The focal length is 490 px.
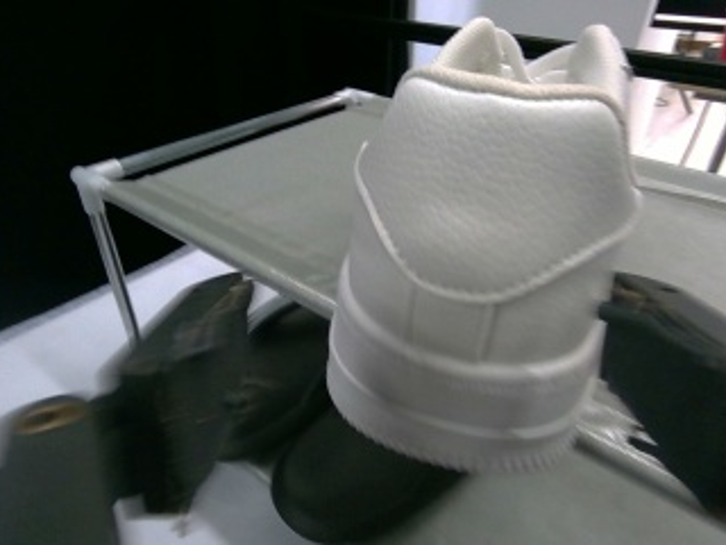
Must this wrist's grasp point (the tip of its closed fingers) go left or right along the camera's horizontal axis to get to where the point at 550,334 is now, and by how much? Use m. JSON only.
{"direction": "right", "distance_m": 0.025}

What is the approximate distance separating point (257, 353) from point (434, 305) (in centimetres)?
32.2

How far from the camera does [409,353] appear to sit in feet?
0.351

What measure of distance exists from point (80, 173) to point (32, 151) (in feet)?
2.962

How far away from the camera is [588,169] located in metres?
0.100

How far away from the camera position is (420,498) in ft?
0.999

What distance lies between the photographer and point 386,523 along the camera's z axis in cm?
29.7

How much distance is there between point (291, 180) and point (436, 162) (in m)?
0.228

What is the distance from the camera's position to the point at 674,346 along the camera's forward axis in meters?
0.071

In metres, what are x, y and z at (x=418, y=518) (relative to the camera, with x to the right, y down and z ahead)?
(0.036, 0.159, 0.315)

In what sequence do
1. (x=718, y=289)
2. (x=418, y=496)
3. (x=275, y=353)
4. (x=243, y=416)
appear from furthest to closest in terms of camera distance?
(x=275, y=353)
(x=243, y=416)
(x=418, y=496)
(x=718, y=289)

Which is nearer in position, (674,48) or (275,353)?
(275,353)

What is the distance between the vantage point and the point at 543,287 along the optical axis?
9.4 centimetres

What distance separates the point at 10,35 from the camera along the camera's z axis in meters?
0.932

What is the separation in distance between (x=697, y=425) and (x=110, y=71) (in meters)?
1.274

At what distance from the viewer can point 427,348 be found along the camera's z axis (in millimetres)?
105

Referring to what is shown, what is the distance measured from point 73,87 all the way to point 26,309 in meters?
0.504

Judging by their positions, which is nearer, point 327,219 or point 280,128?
point 327,219

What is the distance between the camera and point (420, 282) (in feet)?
0.321

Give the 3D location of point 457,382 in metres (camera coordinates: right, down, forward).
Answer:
(0.022, 0.026, 0.115)

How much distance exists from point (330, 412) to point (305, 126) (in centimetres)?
22.7

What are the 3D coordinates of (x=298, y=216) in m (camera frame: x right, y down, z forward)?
(-0.035, -0.030, 0.270)

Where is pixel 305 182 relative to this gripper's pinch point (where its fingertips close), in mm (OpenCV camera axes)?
(-49, -63, 199)

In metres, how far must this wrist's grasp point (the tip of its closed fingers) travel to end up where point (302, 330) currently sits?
0.318

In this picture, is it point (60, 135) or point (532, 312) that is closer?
point (532, 312)

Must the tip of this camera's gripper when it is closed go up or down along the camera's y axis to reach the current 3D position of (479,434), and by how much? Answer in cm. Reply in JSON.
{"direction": "down", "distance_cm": 3.3}

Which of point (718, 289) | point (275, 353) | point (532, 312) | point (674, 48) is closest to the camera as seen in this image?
point (532, 312)
